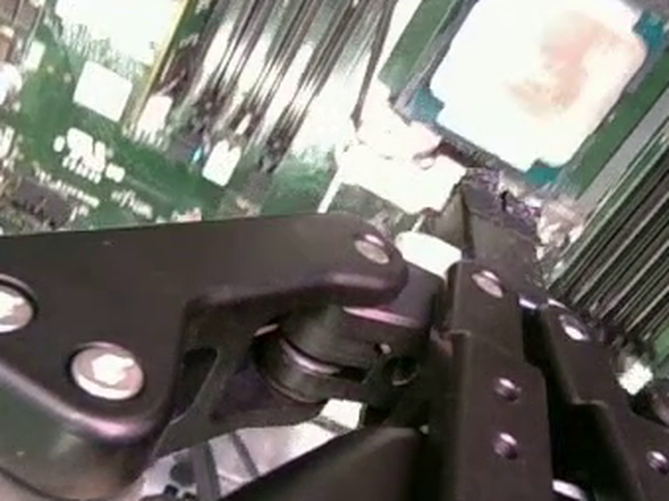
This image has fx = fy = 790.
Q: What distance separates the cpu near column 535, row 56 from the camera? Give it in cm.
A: The cpu near column 535, row 56 has a depth from the camera of 19.2 cm.
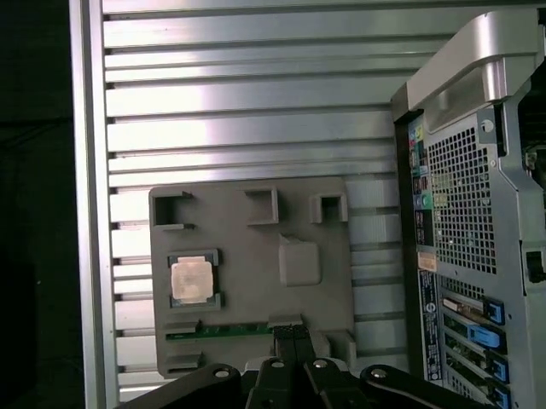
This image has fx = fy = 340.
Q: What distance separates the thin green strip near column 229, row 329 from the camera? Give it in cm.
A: The thin green strip near column 229, row 329 has a depth from the camera of 35.7 cm.
